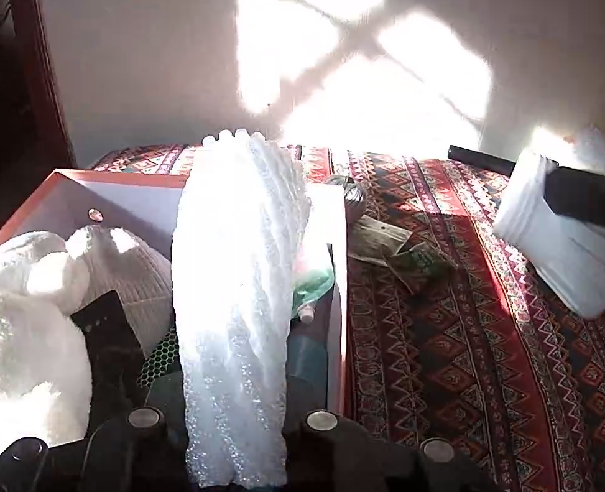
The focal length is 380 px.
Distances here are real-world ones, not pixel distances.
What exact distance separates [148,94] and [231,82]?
180 millimetres

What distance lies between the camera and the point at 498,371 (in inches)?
14.20

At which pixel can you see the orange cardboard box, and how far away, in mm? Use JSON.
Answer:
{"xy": [339, 298], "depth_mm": 264}

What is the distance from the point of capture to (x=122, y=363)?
208 millimetres

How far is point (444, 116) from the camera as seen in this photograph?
0.733m

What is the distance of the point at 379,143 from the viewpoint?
780mm

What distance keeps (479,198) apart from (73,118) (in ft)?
2.831

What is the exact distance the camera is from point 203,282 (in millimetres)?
101

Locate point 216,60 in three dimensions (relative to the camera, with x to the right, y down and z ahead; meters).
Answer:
(-0.154, -0.362, 0.673)

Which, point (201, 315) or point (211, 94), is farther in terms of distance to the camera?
point (211, 94)

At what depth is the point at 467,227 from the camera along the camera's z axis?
543 mm

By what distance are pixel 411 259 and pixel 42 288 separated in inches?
15.41

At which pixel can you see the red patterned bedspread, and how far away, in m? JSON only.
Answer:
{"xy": [510, 385], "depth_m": 0.346}

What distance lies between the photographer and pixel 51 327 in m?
0.153

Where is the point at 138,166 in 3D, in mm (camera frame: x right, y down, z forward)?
(-283, -141, 620)

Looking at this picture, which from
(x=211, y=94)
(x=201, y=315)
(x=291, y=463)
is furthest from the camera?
(x=211, y=94)

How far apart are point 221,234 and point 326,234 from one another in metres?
0.229

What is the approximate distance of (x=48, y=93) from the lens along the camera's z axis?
2.245 feet

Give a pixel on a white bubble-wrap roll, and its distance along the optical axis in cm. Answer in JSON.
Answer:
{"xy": [240, 298], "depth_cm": 9.8}

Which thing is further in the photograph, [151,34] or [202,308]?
[151,34]
